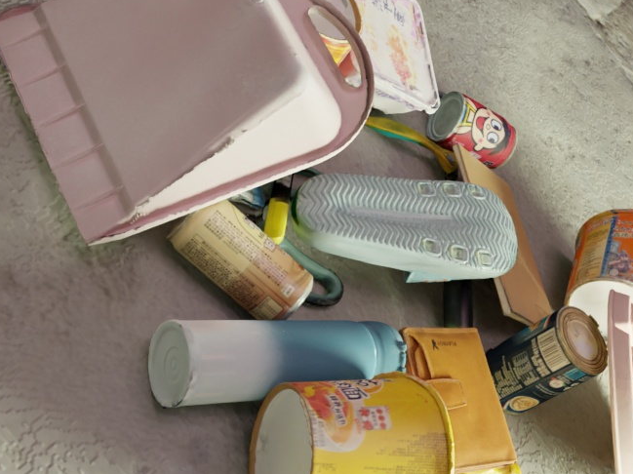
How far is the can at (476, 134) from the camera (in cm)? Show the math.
Edges: (435, 110), (511, 156)
Physical size across the view: about 10.6 cm
Size in the image = sqrt((511 - 435)^2 + (156 - 110)^2) = 89 px
Focal length: about 890 px
Depth = focal length * physical size / size in the image = 890 * 10.6 / 89 = 106.0 cm
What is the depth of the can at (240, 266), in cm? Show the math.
Edges: (189, 214), (296, 310)
Physical size across the view: about 11.9 cm
Size in the image = sqrt((296 - 189)^2 + (310 - 214)^2) = 144 px
Depth = focal length * physical size / size in the image = 890 * 11.9 / 144 = 73.5 cm
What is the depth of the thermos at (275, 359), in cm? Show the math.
Edges: (146, 363), (405, 363)
Physical size across the view: about 20.7 cm
Size in the image = 405 - 146 = 259 px
Depth = focal length * physical size / size in the image = 890 * 20.7 / 259 = 71.1 cm
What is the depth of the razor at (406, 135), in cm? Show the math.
Edges: (370, 115), (457, 170)
Physical size across the view: about 11.7 cm
Size in the image = sqrt((457 - 370)^2 + (170 - 115)^2) = 103 px
Depth = focal length * physical size / size in the image = 890 * 11.7 / 103 = 101.1 cm
